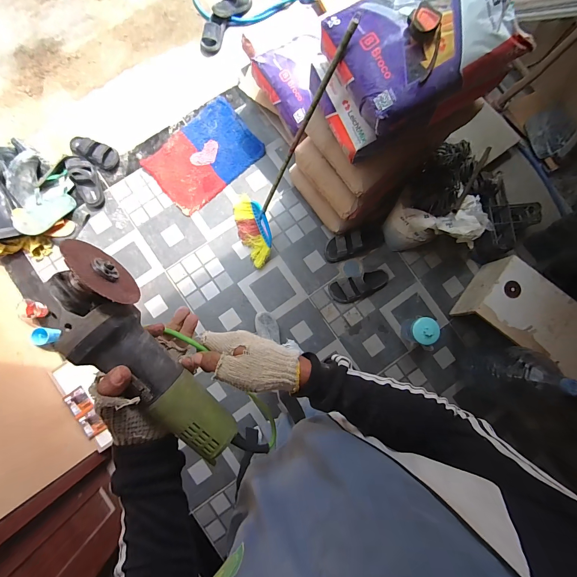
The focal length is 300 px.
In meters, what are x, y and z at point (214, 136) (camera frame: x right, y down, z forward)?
(-0.400, -0.819, 1.625)

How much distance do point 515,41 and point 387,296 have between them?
39.99 inches

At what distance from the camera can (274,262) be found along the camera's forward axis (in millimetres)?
1525

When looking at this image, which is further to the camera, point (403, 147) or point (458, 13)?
point (403, 147)

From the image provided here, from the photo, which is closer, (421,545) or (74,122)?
(421,545)

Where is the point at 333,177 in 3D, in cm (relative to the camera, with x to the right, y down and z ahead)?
(18.7, -46.0, 125.2)

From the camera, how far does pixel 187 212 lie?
5.080 ft

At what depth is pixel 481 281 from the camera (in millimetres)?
1445

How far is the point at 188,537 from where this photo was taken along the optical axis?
34.4 cm

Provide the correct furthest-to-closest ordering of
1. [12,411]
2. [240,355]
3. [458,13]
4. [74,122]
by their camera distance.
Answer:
[74,122] → [12,411] → [458,13] → [240,355]

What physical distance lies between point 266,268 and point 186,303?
440 mm

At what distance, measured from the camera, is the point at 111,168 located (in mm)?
1579

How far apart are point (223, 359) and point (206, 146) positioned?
5.124 ft

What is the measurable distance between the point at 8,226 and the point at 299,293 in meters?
1.421

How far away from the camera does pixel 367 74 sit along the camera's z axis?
0.818 metres

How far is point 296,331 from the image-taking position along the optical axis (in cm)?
148.0

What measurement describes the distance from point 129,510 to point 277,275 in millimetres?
1248

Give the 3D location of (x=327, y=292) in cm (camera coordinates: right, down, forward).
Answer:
(19.7, 2.0, 152.3)

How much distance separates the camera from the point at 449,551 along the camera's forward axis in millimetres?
182

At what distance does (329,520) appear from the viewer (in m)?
0.237

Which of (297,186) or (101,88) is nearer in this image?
(297,186)

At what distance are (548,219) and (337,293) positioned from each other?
45.86 inches

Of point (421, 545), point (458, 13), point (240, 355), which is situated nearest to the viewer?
point (421, 545)
